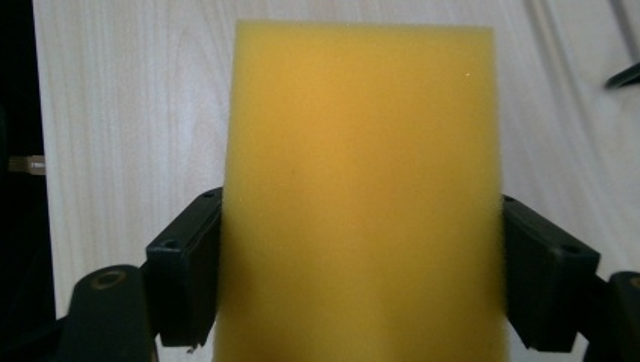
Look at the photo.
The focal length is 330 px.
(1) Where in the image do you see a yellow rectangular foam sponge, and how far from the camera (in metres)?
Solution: (x=363, y=196), 0.07 m
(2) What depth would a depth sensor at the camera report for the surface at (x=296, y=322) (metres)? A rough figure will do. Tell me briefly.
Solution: Estimated at 0.07 m.
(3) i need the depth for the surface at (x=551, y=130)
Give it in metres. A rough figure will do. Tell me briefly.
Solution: Maybe 0.14 m.
